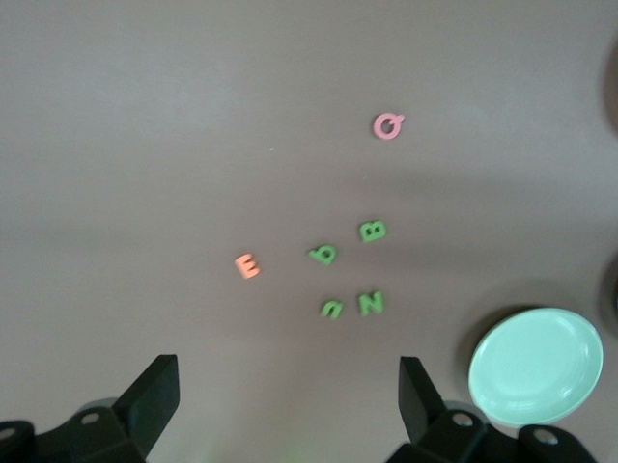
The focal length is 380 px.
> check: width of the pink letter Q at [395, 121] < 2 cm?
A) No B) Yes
A
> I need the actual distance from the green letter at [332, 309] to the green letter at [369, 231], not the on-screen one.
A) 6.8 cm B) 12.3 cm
B
